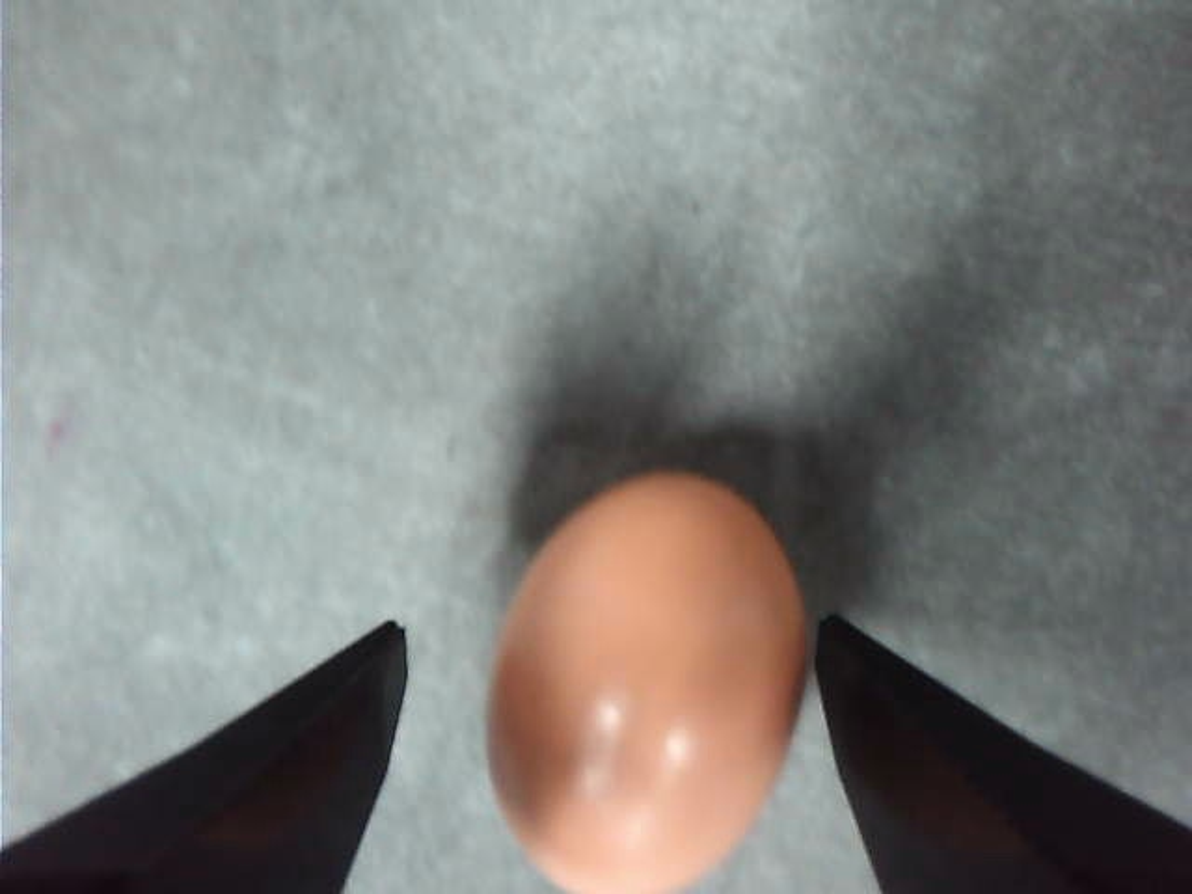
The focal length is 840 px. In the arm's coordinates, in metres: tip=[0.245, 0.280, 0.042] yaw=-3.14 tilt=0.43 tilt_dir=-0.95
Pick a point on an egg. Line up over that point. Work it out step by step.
Egg: pixel (652, 665)
Where the gripper would land: (617, 645)
Offset right in the picture: about 0.009 m
Offset up in the picture: about 0.002 m
Picture right, in the arm's axes = (cos(yaw), sin(yaw)) = (cos(-3.14), sin(-3.14)) = (-1.000, -0.002)
Picture up, in the arm's axes = (-sin(yaw), cos(yaw)) = (0.002, -1.000)
Move = offset right * picture right + offset up * picture up = 0.009 * (-1.000, -0.002) + 0.002 * (0.002, -1.000) = (-0.009, -0.002) m
Goal = tip + move = (0.245, 0.280) + (-0.009, -0.002) = (0.236, 0.278) m
Length of the move = sqrt((-0.009)^2 + (-0.002)^2) = 0.009 m
Lined up to begin with (within 0.02 m)? 0.009 < 0.02, so yes
